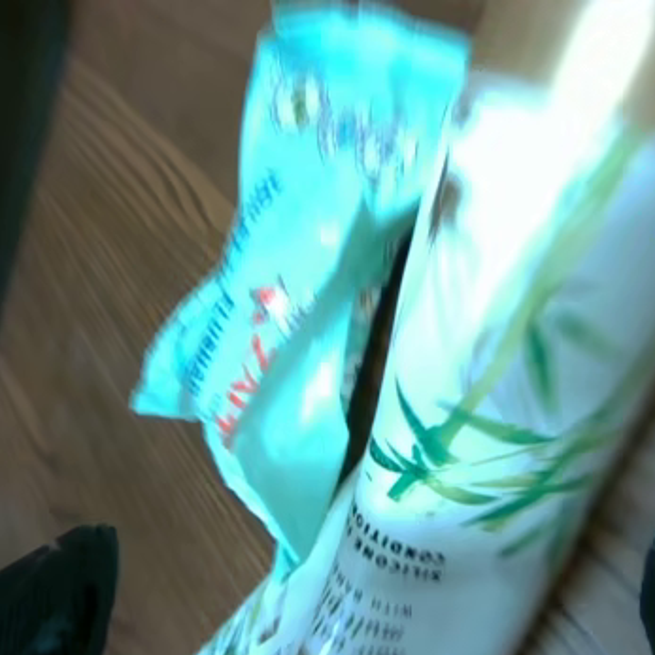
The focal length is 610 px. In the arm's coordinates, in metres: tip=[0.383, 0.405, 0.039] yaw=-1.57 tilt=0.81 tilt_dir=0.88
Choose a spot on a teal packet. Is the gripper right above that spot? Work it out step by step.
Teal packet: at (357, 72)
Spot straight below the gripper: (410, 548)
Error right in the image ≈ -0.022 m
Error up in the image ≈ 0.093 m
Image right, in the arm's axes = (cos(yaw), sin(yaw)) = (cos(-1.57), sin(-1.57)) = (0.001, -1.000)
Image up, in the arm's axes = (-sin(yaw), cos(yaw)) = (1.000, 0.001)
Move = error right * image right + error up * image up = -0.022 * (0.001, -1.000) + 0.093 * (1.000, 0.001) = (0.093, 0.022) m
Goal = tip + move = (0.383, 0.405) + (0.093, 0.022) = (0.476, 0.427) m
Distance to move = sqrt(0.093^2 + 0.022^2) = 0.096 m
Lined up (within 0.02 m)? 0.096 >= 0.02, so no
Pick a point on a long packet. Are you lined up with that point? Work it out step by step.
Long packet: at (580, 229)
Spot straight below the gripper: (410, 548)
Error right in the image ≈ 0.030 m
Error up in the image ≈ 0.049 m
Image right, in the arm's axes = (cos(yaw), sin(yaw)) = (cos(-1.57), sin(-1.57)) = (0.001, -1.000)
Image up, in the arm's axes = (-sin(yaw), cos(yaw)) = (1.000, 0.001)
Move = error right * image right + error up * image up = 0.030 * (0.001, -1.000) + 0.049 * (1.000, 0.001) = (0.049, -0.030) m
Goal = tip + move = (0.383, 0.405) + (0.049, -0.030) = (0.432, 0.375) m
Distance to move = sqrt(0.049^2 + (-0.030)^2) = 0.057 m
Lined up (within 0.02 m)? 0.057 >= 0.02, so no
